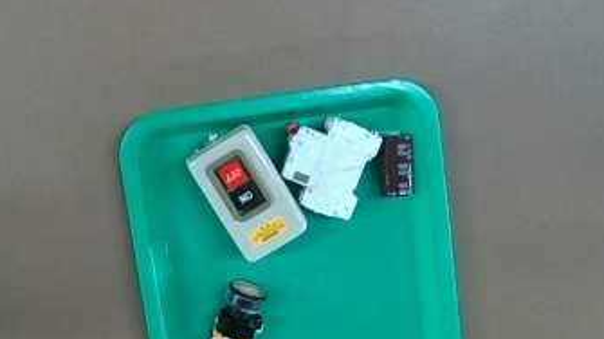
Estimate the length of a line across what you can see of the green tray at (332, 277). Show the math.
True size: about 26.3 cm
Edges: (143, 304), (452, 261)
Size in the image = sqrt((452 - 143)^2 + (304 - 261)^2) = 312 px
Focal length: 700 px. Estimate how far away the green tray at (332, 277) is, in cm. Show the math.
Distance = focal length * true size / size in the image = 700 * 26.3 / 312 = 59.0 cm
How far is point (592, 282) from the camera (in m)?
0.62
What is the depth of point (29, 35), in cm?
57.6
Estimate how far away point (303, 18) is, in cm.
58.0
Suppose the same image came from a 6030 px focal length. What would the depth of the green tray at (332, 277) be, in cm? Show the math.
Distance = focal length * true size / size in the image = 6030 * 26.3 / 312 = 508.3 cm
